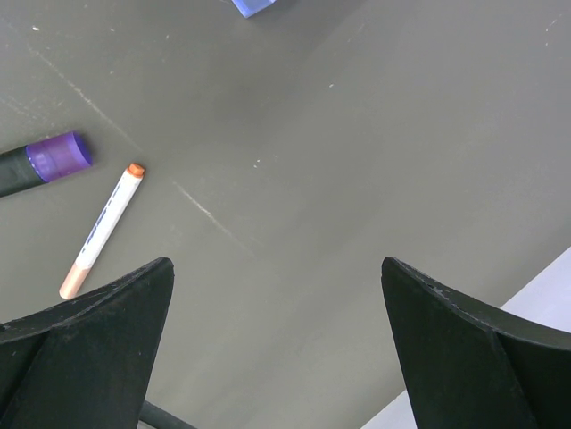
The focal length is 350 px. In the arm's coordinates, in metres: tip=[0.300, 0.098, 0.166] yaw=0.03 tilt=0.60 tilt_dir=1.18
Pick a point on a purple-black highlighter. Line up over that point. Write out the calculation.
Purple-black highlighter: pixel (30, 165)
Where the gripper would land: (228, 183)
Offset right in the picture ≈ -0.133 m
Offset up in the picture ≈ 0.023 m
Picture right, in the arm's axes = (cos(yaw), sin(yaw)) = (cos(0.03), sin(0.03)) = (1.000, 0.030)
Picture up, in the arm's axes = (-sin(yaw), cos(yaw)) = (-0.030, 1.000)
Move = offset right * picture right + offset up * picture up = -0.133 * (1.000, 0.030) + 0.023 * (-0.030, 1.000) = (-0.134, 0.019) m
Goal = tip + move = (0.300, 0.098) + (-0.134, 0.019) = (0.166, 0.117) m
Length of the move = sqrt((-0.134)^2 + 0.019^2) = 0.135 m
Lined up already (within 0.02 m)? 0.135 >= 0.02, so no
